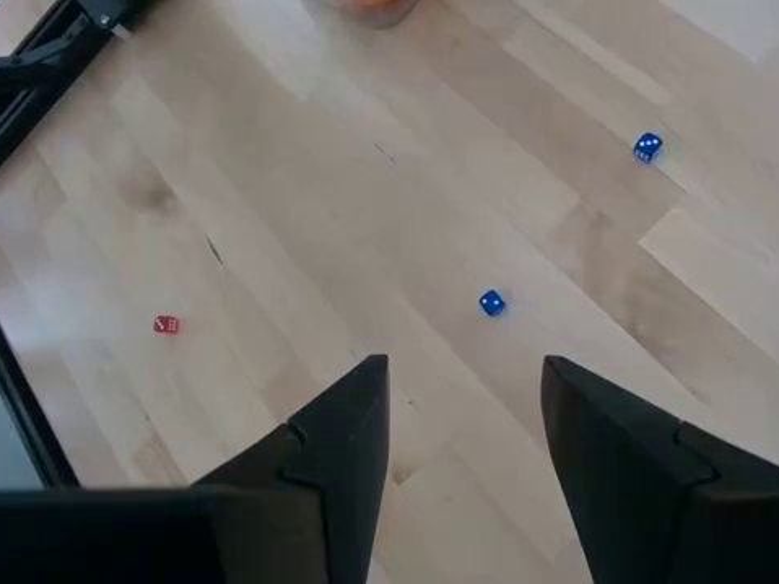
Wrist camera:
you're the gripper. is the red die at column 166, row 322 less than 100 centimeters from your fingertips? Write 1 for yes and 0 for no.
1
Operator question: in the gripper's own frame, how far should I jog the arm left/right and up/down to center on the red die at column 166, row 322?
Left: 23.5 centimeters / down: 13.4 centimeters.
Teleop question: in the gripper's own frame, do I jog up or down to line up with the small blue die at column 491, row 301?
Down.
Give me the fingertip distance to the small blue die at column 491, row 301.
Roughly 26.1 centimeters.
